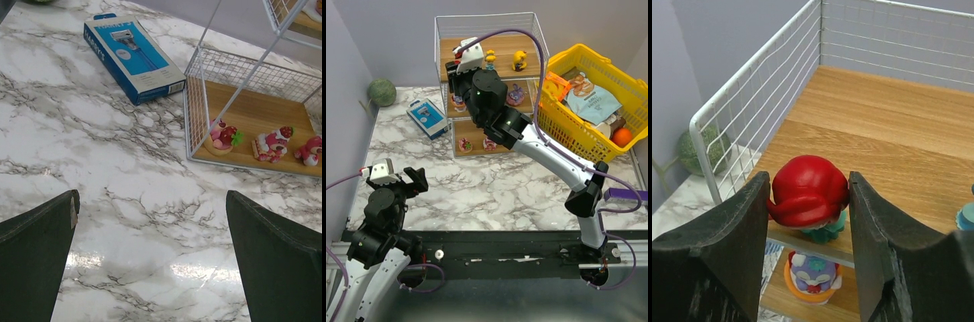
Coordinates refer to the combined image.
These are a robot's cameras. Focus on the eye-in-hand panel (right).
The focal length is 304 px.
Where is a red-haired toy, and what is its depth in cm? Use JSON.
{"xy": [810, 196], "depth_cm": 12.7}
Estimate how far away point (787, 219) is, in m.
0.128
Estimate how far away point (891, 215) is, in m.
0.089
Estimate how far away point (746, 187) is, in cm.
11.9
